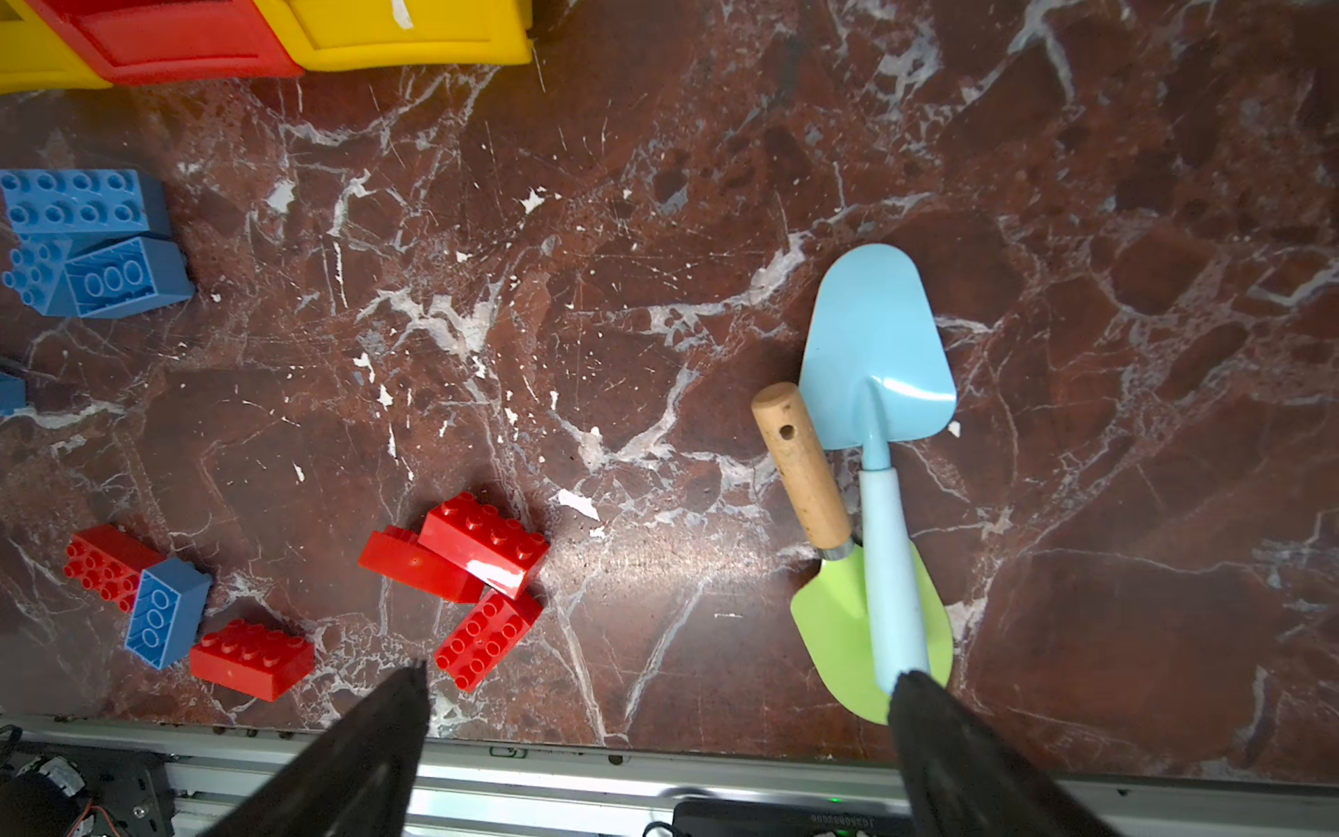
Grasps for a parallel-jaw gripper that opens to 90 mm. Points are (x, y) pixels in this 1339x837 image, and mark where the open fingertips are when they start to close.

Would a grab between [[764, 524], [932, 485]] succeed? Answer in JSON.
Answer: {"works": true}

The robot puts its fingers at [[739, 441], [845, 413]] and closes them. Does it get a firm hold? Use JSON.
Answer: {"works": true}

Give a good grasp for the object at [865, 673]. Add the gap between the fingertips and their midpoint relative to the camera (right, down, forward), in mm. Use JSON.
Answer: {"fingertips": [[772, 515], [919, 490]], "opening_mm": 72, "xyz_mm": [98, 39, 242]}

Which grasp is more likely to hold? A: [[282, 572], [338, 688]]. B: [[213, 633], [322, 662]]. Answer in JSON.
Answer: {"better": "B", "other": "slips"}

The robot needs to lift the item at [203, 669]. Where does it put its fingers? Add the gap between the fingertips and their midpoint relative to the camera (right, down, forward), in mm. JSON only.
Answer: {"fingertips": [[239, 594], [298, 704]], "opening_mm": 83, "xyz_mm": [-266, 148, 327]}

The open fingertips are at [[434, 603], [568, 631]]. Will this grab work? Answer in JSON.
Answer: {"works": true}

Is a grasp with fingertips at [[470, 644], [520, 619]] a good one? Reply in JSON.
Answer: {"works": false, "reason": "too_narrow"}

